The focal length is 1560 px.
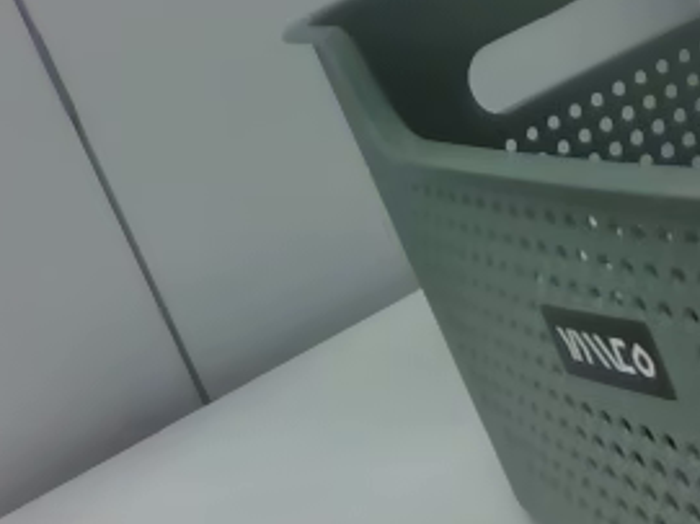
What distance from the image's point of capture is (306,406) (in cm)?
76.1

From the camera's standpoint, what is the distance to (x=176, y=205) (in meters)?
0.823

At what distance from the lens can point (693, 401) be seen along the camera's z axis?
0.372m

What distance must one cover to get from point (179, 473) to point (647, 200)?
1.487 ft

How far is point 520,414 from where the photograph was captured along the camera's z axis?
19.31 inches

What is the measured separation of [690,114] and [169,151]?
0.315m

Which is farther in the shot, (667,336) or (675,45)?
(675,45)

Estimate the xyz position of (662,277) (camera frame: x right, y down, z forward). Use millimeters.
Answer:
(71, 4, 354)

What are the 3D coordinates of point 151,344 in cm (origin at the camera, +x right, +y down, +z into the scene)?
(-10.5, 4.4, 83.1)

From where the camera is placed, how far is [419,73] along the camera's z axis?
1.792ft

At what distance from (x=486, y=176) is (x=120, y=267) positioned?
0.446 meters

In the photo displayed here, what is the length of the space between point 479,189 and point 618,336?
57mm

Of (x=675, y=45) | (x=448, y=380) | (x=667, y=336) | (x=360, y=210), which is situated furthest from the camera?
(x=360, y=210)

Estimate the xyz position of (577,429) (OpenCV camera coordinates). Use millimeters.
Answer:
(65, 48, 449)

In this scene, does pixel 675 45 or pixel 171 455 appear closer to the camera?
pixel 675 45

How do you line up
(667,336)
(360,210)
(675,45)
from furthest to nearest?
(360,210), (675,45), (667,336)

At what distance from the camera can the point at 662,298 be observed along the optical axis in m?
0.359

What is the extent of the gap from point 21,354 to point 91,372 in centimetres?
3.8

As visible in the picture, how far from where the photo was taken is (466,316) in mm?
487

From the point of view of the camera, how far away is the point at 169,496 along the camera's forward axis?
0.725 meters

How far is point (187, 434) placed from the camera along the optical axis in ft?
2.609

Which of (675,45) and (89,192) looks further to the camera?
(89,192)

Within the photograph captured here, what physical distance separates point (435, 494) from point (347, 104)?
7.71 inches
